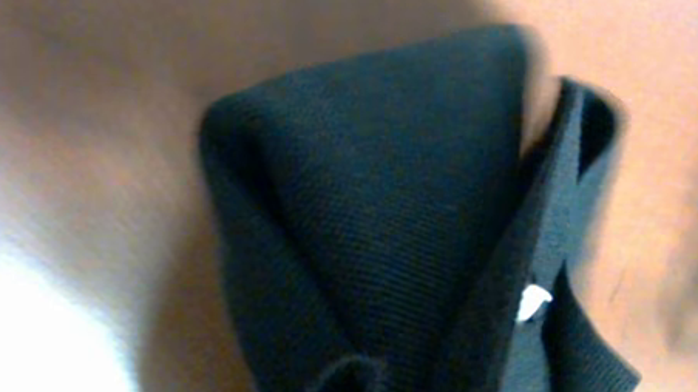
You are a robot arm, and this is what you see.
Compute the depth of the point at [149, 381] in camera coordinates. In centimeters, please.
16.6

From the point at [56, 62], how far is the point at [149, 381]? In centimeters, please.
10.1

Would you say the point at [56, 62] sits under 6.2cm away from the camera?
No.

Can you tell if the point at [121, 57] is closer to the camera than the point at [397, 40]?
Yes.

How do the point at [670, 68] and the point at [150, 28] compare, which is closer to the camera?
point at [150, 28]

